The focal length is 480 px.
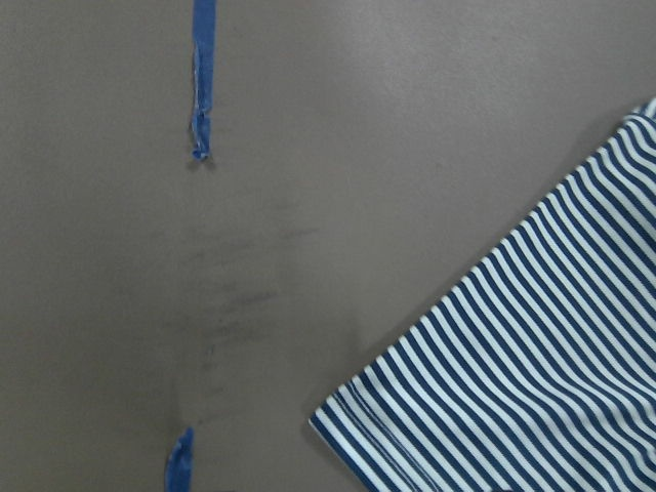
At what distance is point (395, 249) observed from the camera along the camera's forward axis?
207 mm

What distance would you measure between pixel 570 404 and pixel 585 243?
0.235ft

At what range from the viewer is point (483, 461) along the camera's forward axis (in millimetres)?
195

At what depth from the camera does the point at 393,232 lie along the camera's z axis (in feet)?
0.682

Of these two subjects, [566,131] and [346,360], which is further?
[566,131]

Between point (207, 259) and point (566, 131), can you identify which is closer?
point (207, 259)

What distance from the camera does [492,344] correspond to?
0.671 ft

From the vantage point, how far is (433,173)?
214 millimetres

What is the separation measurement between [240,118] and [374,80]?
64mm

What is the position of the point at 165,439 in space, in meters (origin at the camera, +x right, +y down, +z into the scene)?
(-0.063, 0.073, 0.184)

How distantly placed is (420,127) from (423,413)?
0.125 metres

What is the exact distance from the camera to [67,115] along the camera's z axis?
20.0 cm

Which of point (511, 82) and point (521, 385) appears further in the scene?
point (511, 82)

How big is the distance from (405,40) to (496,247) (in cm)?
10.5

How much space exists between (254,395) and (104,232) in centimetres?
9.0

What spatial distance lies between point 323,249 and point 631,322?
5.55 inches

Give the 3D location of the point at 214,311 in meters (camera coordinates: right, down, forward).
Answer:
(-0.046, 0.025, 0.194)

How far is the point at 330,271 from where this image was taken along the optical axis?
20.2 cm

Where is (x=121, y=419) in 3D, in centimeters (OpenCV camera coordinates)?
(-8.0, 6.6, 18.3)

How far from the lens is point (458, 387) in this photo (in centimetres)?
20.0

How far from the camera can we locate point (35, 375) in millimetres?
182
